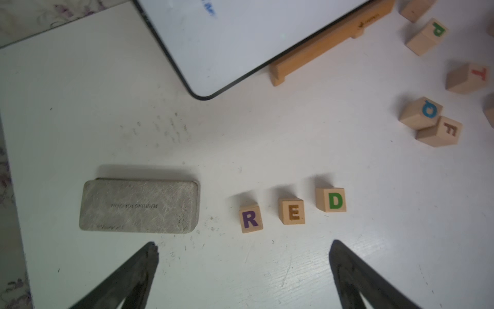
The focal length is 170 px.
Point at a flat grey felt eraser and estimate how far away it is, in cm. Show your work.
Location: (139, 205)
Opposite edges: (81, 204), (199, 207)
Size in pixels = √((199 − 81)² + (207 − 204)²) = 118 px
True size ≈ 16.5 cm
Depth = focal length × true size / size in pixels = 170 × 16.5 / 118 = 23.8 cm
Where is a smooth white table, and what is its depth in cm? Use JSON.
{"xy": [267, 280], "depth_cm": 25.3}
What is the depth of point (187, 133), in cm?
28.5
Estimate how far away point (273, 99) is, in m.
0.29
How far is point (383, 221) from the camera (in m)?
0.26
